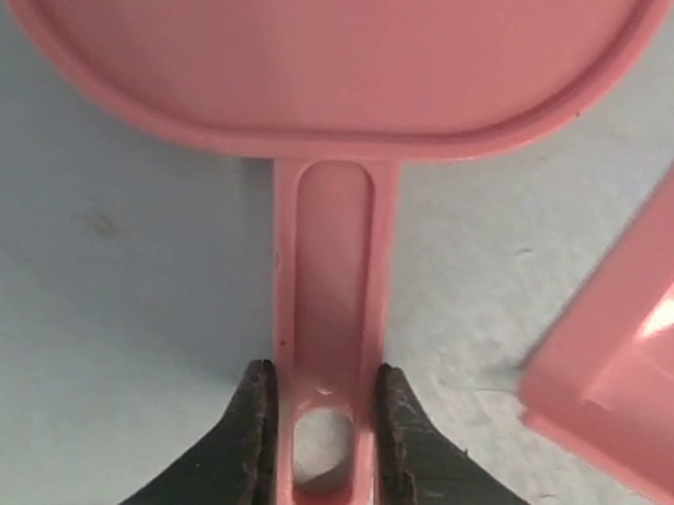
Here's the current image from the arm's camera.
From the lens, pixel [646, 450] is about 0.16 metres away.
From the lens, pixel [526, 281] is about 0.15 metres away.
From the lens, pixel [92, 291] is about 0.14 metres away.
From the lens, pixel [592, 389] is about 0.16 metres away.
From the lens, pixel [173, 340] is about 0.14 metres away.
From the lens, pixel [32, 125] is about 0.13 metres away.
